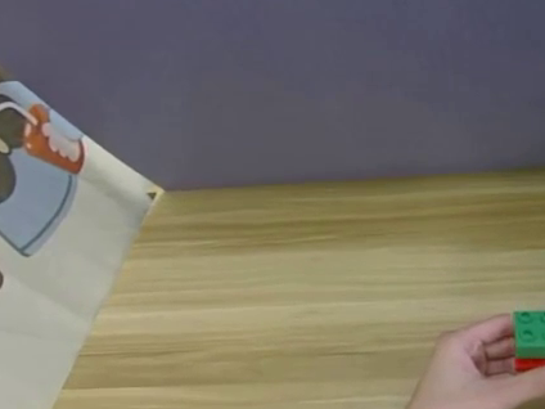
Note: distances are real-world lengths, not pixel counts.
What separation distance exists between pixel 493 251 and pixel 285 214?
0.26 m

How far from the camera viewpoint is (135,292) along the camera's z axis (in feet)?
2.44

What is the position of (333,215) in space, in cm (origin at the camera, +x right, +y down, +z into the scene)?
(7.0, 1.5, 71.8)

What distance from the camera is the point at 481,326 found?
42.2cm

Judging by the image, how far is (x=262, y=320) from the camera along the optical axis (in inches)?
25.97

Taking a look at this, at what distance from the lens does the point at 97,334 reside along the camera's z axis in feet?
2.37

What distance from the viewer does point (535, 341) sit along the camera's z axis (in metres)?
0.38

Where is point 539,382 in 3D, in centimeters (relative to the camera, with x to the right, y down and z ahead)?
(17.6, 13.7, 38.1)

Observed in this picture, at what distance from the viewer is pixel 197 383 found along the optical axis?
635 millimetres

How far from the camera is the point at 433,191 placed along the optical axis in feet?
2.23

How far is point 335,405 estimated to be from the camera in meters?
0.57

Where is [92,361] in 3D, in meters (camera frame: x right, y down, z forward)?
(-0.170, 0.175, 0.697)

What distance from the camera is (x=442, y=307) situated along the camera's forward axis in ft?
1.92
